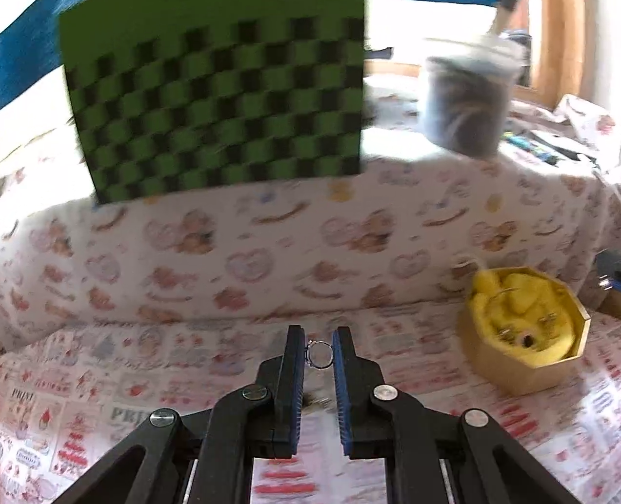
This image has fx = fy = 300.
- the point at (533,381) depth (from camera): 16.7 cm
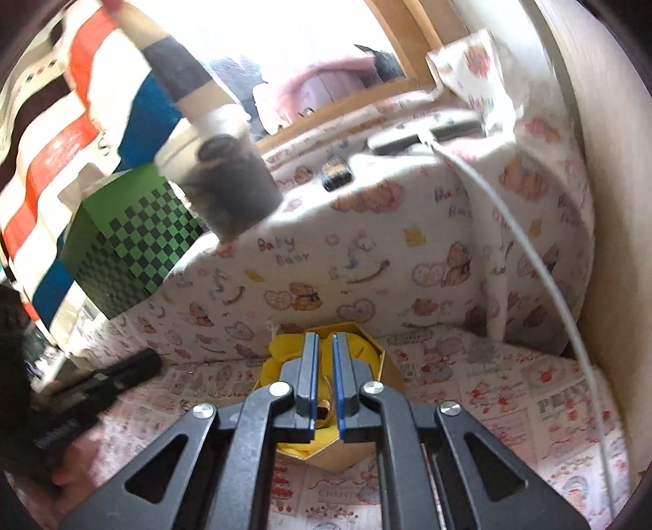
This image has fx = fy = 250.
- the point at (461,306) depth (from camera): 20.0 cm
